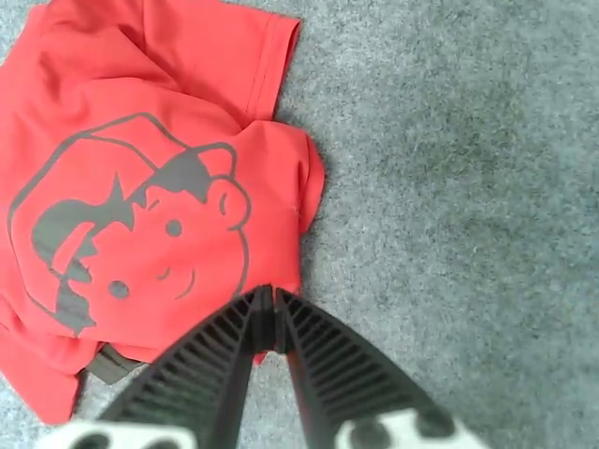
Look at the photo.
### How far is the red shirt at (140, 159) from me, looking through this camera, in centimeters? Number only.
22.1

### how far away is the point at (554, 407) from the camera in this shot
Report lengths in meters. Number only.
0.259

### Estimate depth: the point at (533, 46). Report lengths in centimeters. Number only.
25.0

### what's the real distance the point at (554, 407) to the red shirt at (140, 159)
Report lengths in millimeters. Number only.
283

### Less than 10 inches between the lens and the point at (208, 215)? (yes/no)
Yes.

